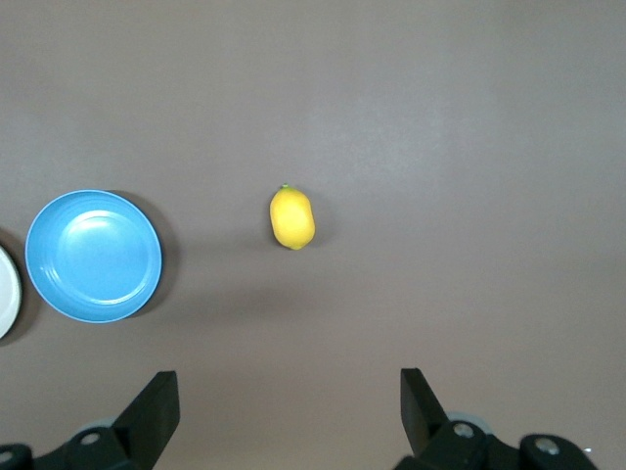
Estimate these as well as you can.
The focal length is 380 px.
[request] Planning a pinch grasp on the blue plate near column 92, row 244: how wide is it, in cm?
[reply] About 19.5 cm across.
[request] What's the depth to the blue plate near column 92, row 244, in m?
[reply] Approximately 0.562 m.
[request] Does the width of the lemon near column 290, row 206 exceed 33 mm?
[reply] yes
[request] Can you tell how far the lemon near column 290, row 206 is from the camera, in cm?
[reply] Close to 50.7 cm.
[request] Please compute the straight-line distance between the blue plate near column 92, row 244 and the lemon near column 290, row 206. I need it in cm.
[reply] Approximately 30.9 cm.
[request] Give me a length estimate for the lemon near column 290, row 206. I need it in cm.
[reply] 9.4 cm or so.
